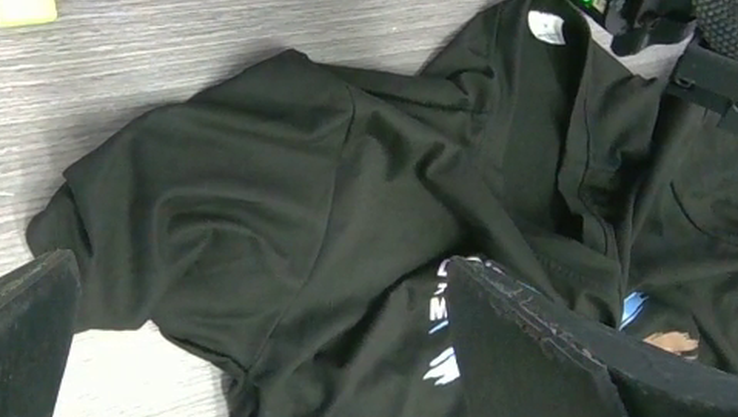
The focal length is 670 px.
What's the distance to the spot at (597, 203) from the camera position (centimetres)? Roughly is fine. 45 centimeters.
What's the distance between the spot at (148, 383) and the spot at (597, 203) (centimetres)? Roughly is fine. 29 centimeters.
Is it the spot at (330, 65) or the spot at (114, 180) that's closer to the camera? The spot at (114, 180).
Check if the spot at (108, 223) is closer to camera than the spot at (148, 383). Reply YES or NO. YES.
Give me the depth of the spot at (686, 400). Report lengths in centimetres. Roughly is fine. 7 centimeters.
